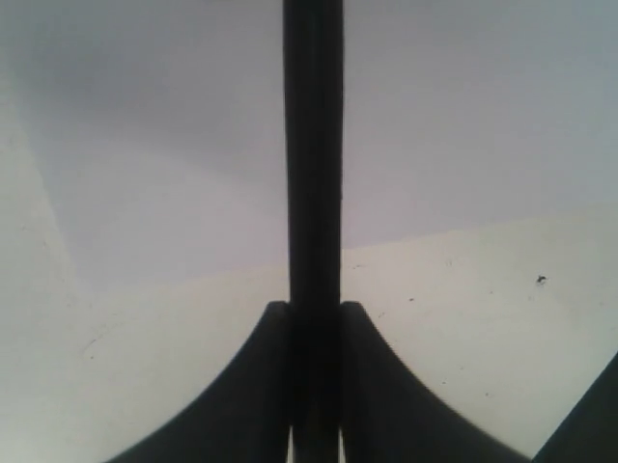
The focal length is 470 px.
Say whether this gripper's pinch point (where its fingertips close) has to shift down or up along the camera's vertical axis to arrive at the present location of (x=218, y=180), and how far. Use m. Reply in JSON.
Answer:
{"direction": "up", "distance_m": 0.041}

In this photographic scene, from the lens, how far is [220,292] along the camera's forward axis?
16.6 centimetres

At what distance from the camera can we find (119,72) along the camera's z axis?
12.8 cm

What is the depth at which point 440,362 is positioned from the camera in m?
0.209

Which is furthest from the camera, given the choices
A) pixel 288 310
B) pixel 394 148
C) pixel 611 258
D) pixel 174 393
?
pixel 611 258

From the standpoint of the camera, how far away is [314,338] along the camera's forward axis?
0.328ft

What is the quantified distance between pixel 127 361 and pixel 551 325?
0.179 metres

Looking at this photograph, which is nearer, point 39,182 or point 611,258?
point 39,182

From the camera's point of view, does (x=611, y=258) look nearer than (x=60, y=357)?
No

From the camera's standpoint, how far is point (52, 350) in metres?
0.161

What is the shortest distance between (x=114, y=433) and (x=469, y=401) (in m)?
0.157

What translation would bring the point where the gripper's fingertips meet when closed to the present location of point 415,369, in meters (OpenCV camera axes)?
(0.045, 0.038, 0.088)

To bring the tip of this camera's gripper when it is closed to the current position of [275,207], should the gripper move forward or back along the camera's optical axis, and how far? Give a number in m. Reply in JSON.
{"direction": "forward", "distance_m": 0.037}

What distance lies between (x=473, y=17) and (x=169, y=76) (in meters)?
0.092

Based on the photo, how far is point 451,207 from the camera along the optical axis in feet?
0.568

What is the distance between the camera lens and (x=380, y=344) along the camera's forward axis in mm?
94

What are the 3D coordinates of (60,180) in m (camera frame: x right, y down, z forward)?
(-0.071, -0.008, 0.137)

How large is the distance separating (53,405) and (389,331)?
0.127m

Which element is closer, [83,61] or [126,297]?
[83,61]

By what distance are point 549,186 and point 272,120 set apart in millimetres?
109

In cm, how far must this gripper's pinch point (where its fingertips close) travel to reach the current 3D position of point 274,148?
5.9

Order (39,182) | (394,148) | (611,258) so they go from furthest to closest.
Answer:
(611,258), (394,148), (39,182)

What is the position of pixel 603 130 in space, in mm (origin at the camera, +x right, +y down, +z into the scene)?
(107, -29, 174)

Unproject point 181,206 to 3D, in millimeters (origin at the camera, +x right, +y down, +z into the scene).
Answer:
(-40, -1, 149)

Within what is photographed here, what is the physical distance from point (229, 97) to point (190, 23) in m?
0.022

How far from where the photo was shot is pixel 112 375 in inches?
6.75

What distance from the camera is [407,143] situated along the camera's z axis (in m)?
0.158
